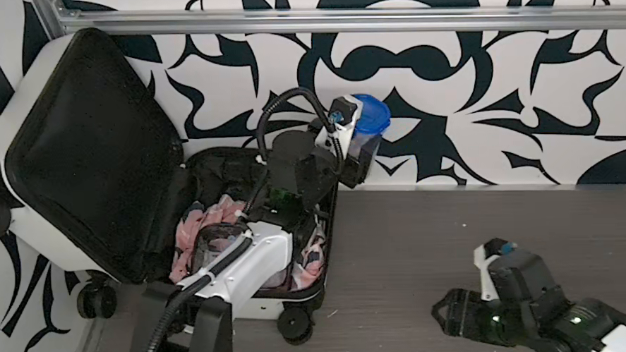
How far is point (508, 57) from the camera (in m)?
1.047
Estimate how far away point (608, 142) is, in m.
1.212
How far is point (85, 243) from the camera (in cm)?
83.2
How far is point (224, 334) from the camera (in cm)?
55.3
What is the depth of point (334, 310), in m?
1.037
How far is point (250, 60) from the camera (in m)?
1.042
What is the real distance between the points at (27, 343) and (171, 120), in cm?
51.1
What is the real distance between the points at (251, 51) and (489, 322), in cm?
69.0
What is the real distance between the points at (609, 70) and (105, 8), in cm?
96.1
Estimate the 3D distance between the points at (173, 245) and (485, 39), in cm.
72.0
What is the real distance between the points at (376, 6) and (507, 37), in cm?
25.5
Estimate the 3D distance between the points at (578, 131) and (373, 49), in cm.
50.9
